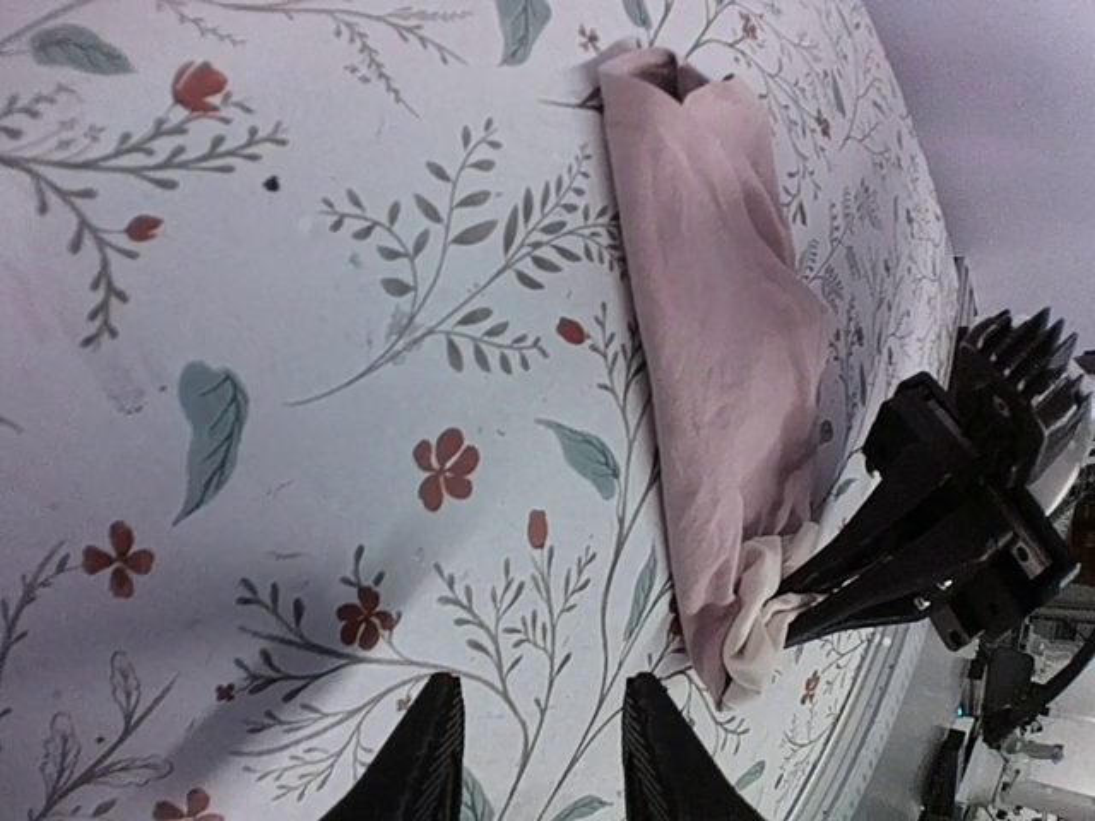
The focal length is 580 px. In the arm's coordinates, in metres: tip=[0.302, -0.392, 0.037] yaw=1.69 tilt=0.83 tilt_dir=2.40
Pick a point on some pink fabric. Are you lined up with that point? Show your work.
Pink fabric: at (736, 332)
Spot straight below the gripper: (445, 645)
Offset right in the image ≈ 0.094 m
Offset up in the image ≈ 0.078 m
Image right, in the arm's axes = (cos(yaw), sin(yaw)) = (cos(1.69), sin(1.69)) = (-0.119, 0.993)
Image up, in the arm's axes = (-sin(yaw), cos(yaw)) = (-0.993, -0.119)
Move = offset right × image right + offset up × image up = 0.094 × (-0.119, 0.993) + 0.078 × (-0.993, -0.119) = (-0.089, 0.084) m
New position = tip + move = (0.302, -0.392) + (-0.089, 0.084) = (0.213, -0.308) m
Length of the move = √((-0.089)² + 0.084²) = 0.122 m
Lined up (within 0.02 m)? 0.122 ≥ 0.02, so no
